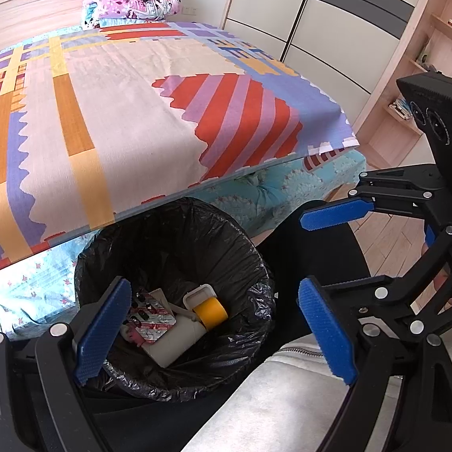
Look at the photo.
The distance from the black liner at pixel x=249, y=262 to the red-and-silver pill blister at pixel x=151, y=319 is 18 centimeters.
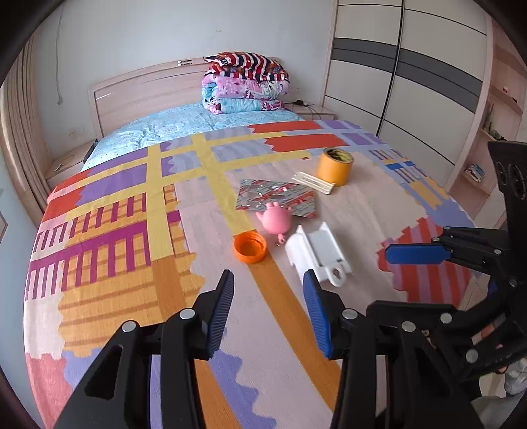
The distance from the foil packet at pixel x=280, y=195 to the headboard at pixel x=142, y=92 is 180 centimeters.
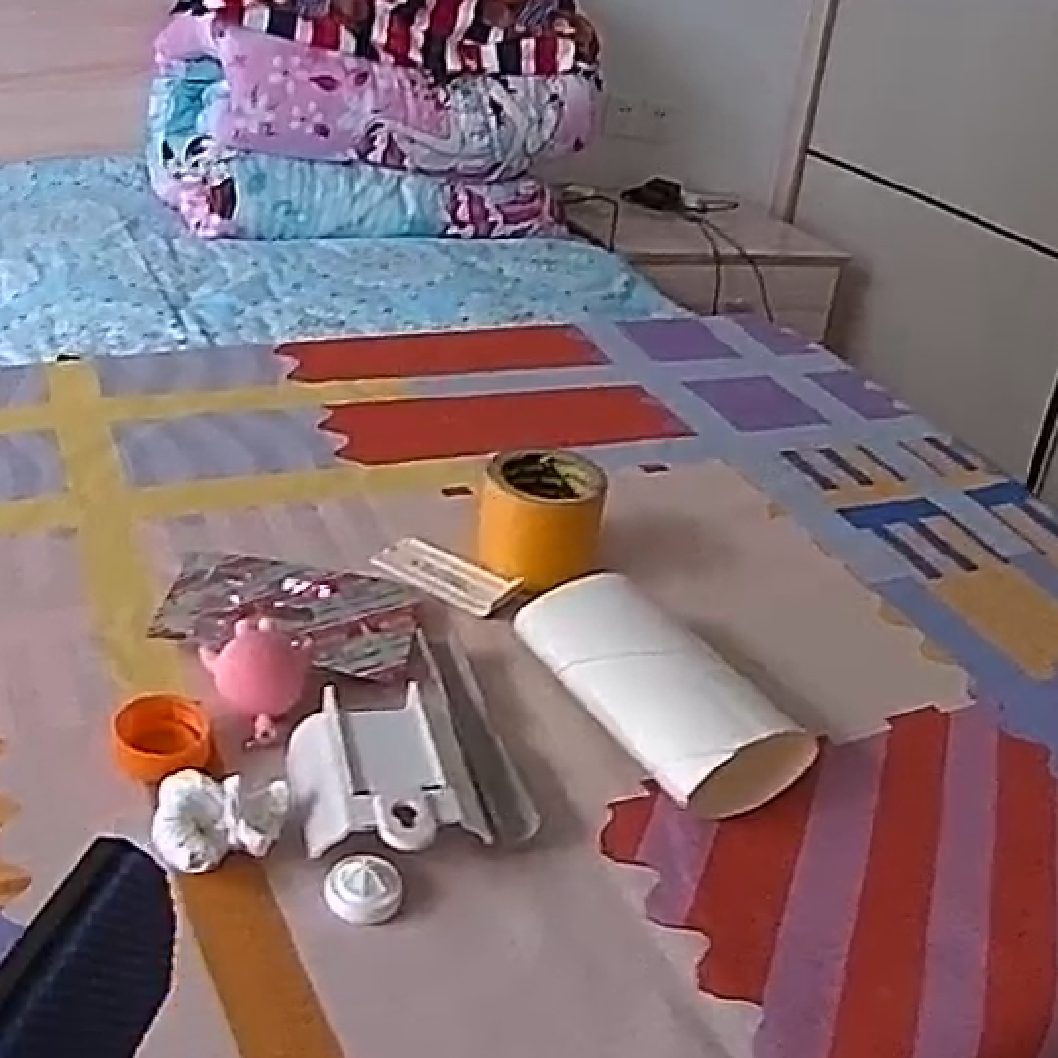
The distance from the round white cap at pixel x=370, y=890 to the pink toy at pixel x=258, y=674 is 9 centimeters.
